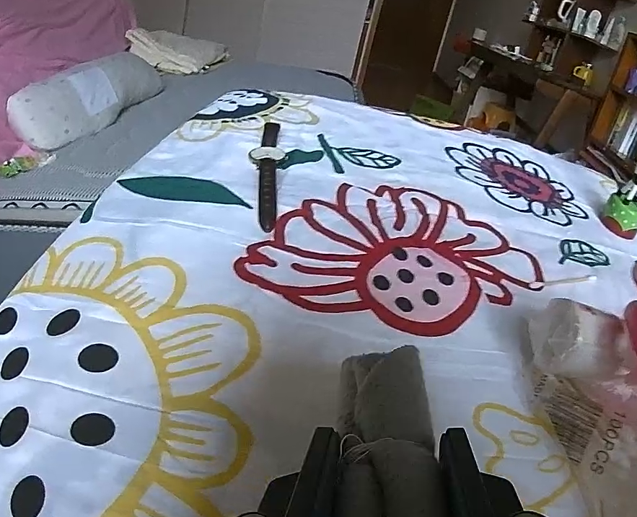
Quick one: depth of pixel x=194, y=78? -> Roughly 74.0 inches from the viewpoint.
Which is the more distant of pixel x=350, y=334 and pixel x=498, y=267? -> Pixel x=498, y=267 lies farther out.
What distance is pixel x=318, y=205 from the camera at? -> Close to 12.4 inches.
How far off is pixel x=407, y=488 from whoever took this picture? -> Depth: 3.6 inches.
Please report the distance between the lens and pixel x=123, y=109. -> I'd estimate 56.2 inches.
In this image, is pixel x=162, y=483 over 10 inches away from the camera? -> No
Distance, pixel x=407, y=488 to pixel x=318, y=205? -> Looks like 9.5 inches.
